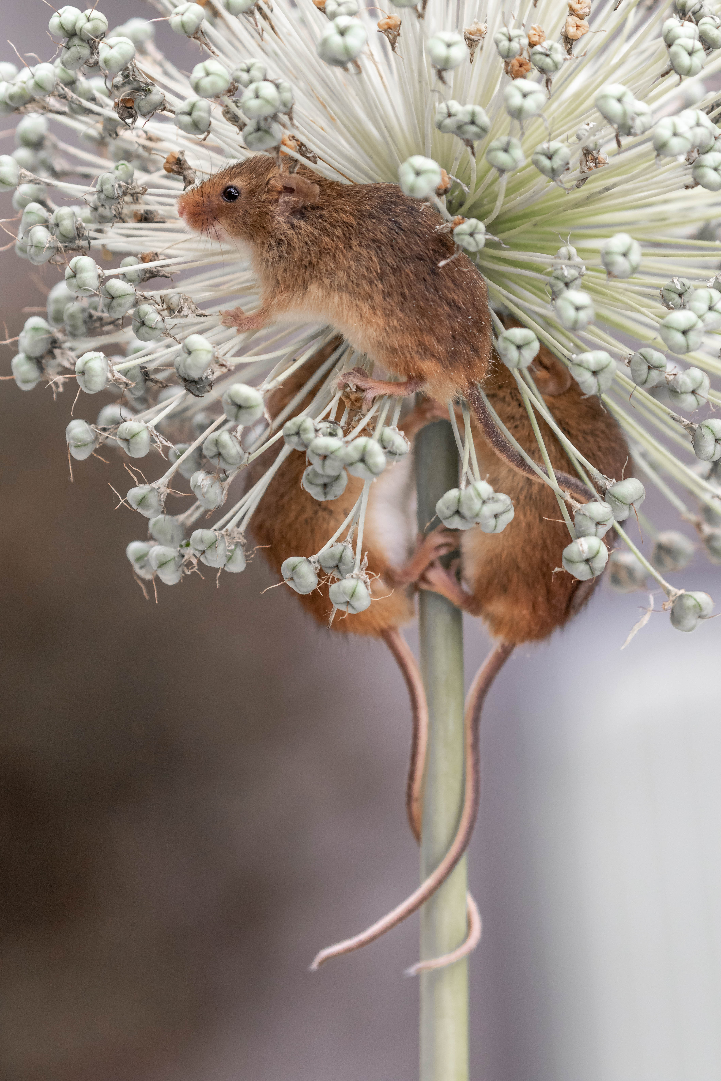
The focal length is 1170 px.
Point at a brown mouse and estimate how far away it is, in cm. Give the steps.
Location: (486, 563)
Endpoints: (368, 942), (492, 358)
Span in the image = √((492 - 368)² + (942 - 358)²) = 597 px
Physical span ≈ 9.6 cm
Depth = focal length × physical span / span in the image = 1170 × 9.6 / 597 = 18.8 cm
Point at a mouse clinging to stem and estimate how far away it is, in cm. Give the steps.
Location: (360, 278)
Endpoints: (221, 171), (587, 489)
Span in the image = √((587 - 221)² + (489 - 171)²) = 485 px
Physical span ≈ 6.9 cm
Depth = focal length × physical span / span in the image = 1170 × 6.9 / 485 = 16.6 cm
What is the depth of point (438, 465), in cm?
18.9
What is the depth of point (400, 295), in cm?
16.2
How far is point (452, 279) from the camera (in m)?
0.161
